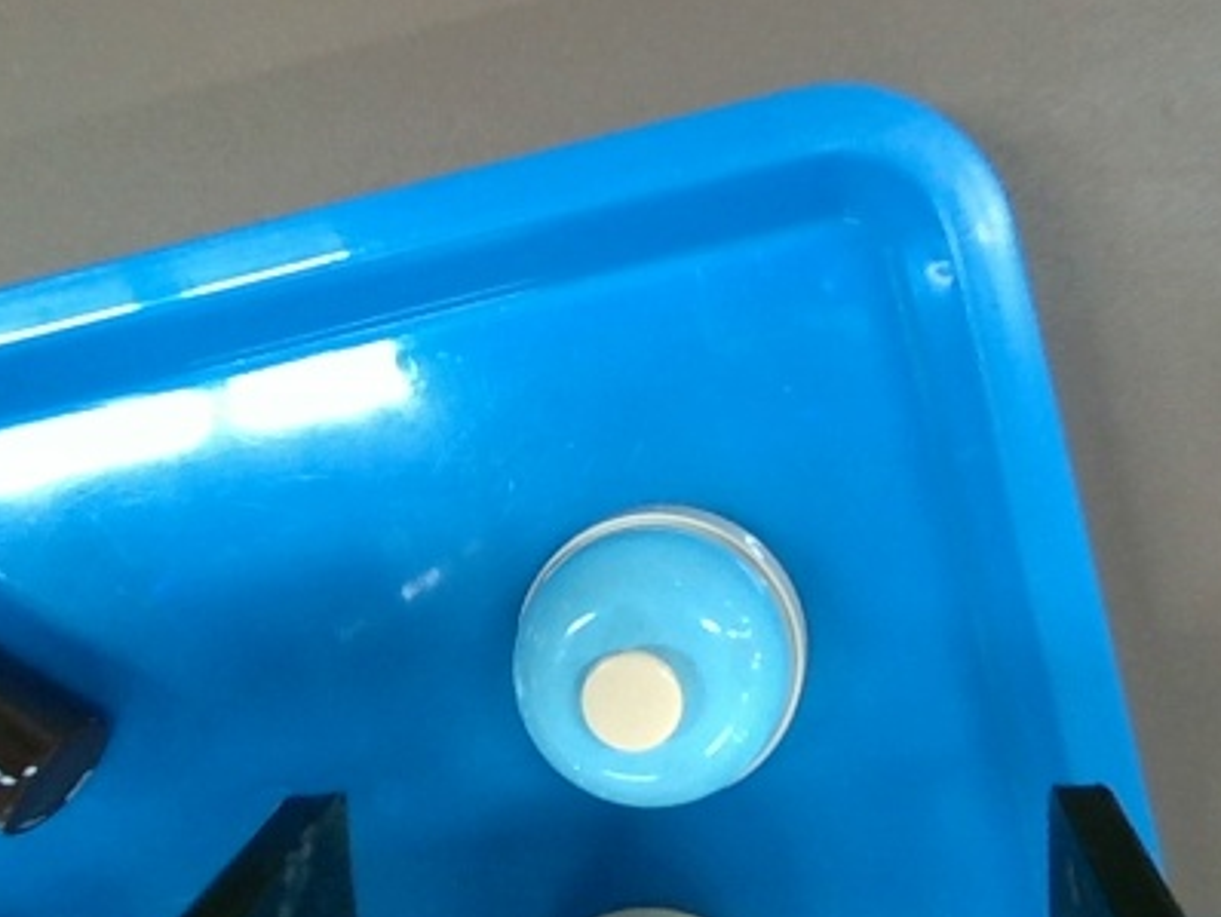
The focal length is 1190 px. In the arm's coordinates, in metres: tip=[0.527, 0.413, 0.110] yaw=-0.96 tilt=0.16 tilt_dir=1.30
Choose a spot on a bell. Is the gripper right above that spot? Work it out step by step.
Bell: pixel (658, 654)
Spot straight below the gripper: (758, 681)
Error right in the picture ≈ -0.018 m
Error up in the picture ≈ 0.007 m
Picture right, in the arm's axes = (cos(yaw), sin(yaw)) = (cos(-0.96), sin(-0.96)) = (0.574, -0.819)
Picture up, in the arm's axes = (-sin(yaw), cos(yaw)) = (0.819, 0.574)
Move = error right * picture right + error up * picture up = -0.018 * (0.574, -0.819) + 0.007 * (0.819, 0.574) = (-0.005, 0.019) m
Goal = tip + move = (0.527, 0.413) + (-0.005, 0.019) = (0.522, 0.432) m
Length of the move = sqrt((-0.005)^2 + 0.019^2) = 0.01965 m
Lined up (within 0.02 m)? 0.01965 < 0.02, so yes
